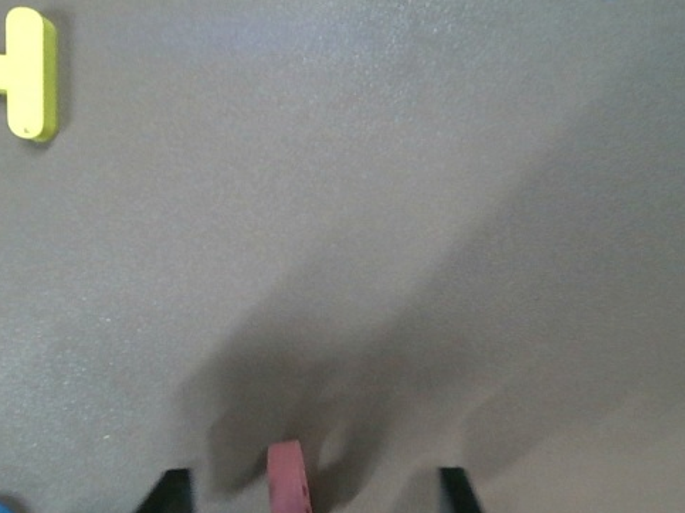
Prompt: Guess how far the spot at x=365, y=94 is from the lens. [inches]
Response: About 6.0 inches.

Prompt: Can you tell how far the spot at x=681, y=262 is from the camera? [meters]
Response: About 0.158 meters.

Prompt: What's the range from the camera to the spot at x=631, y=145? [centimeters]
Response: About 15.5 centimeters.

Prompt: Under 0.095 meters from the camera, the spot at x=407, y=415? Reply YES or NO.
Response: NO.

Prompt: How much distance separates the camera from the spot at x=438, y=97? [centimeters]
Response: About 15.3 centimeters.

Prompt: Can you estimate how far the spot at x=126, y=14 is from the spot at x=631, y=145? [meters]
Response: About 0.143 meters.

